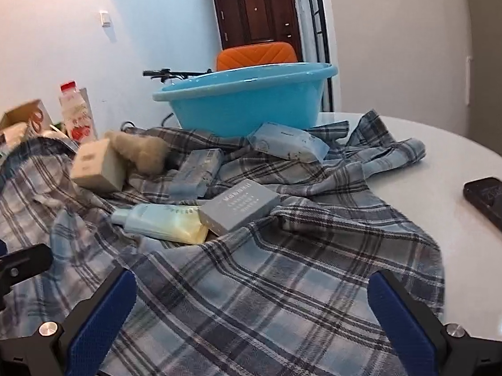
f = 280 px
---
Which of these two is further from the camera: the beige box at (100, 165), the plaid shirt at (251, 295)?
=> the beige box
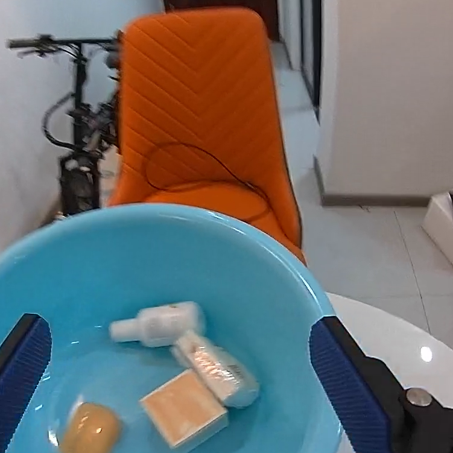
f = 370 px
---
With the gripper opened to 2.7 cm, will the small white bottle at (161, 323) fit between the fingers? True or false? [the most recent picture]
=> false
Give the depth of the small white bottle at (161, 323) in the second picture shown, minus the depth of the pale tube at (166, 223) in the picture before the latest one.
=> 7.3 cm
